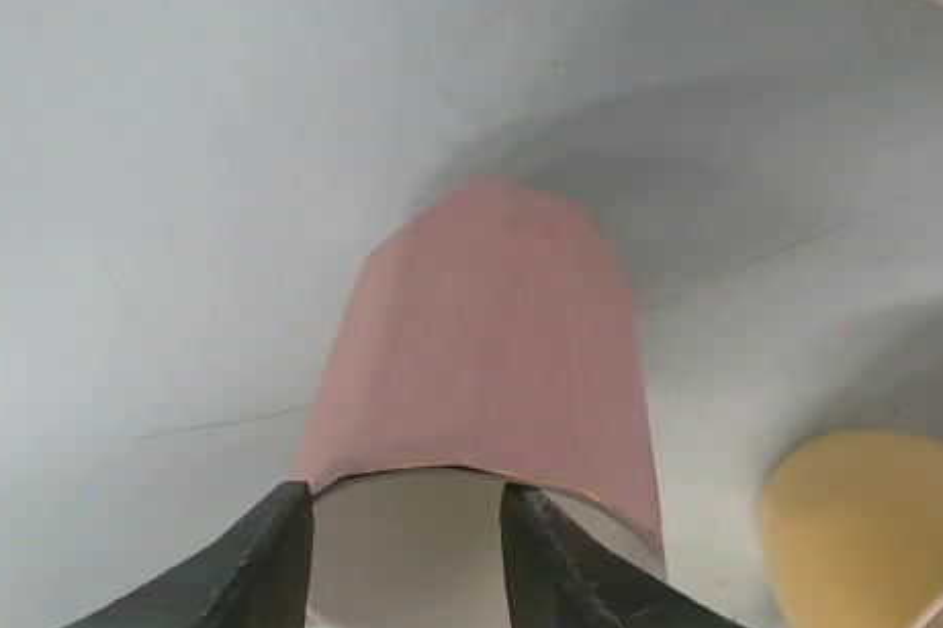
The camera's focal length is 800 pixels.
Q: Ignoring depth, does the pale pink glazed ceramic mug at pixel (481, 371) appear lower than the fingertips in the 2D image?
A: no
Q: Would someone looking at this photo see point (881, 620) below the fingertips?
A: yes
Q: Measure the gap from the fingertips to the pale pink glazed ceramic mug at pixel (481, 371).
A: about 0.028 metres
